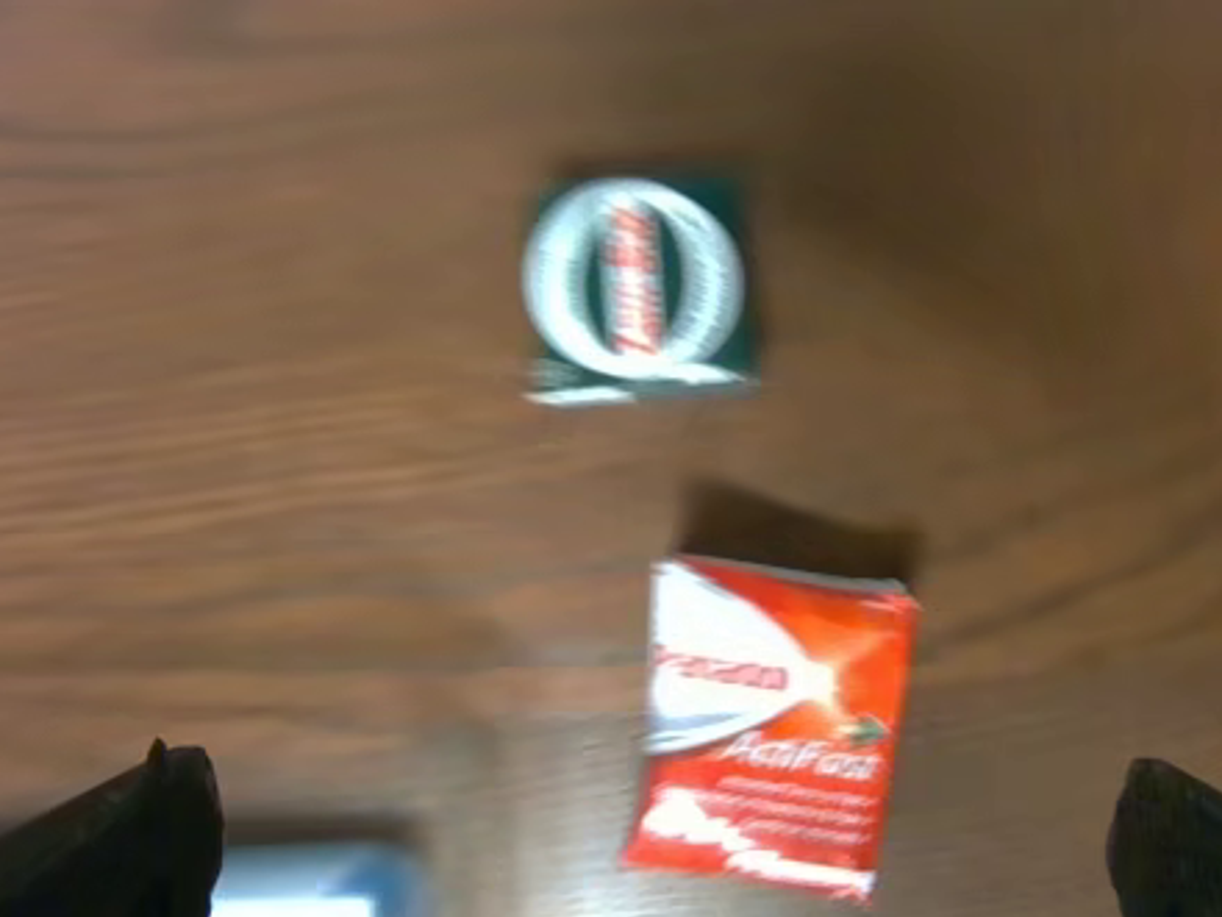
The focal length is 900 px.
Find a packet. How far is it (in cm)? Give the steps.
Position in the image: (779, 640)
Endpoints: (749, 877), (787, 571)
Size in pixels = √((787 − 749)² + (877 − 571)²) = 308 px
True size ≈ 8.1 cm
Distance from the camera = focal length × true size / size in pixels = 900 × 8.1 / 308 = 23.7 cm
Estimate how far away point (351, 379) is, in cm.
29.0
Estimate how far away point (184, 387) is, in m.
0.296
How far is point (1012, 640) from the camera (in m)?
0.266
